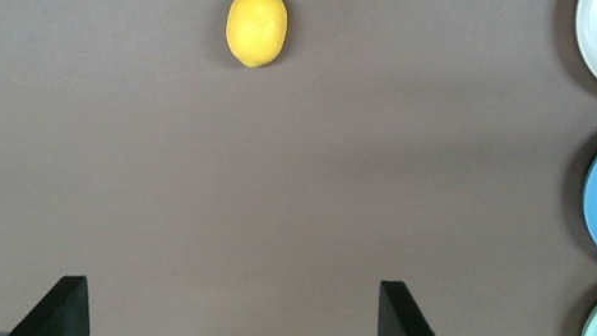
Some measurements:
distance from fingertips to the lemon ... 39.4cm
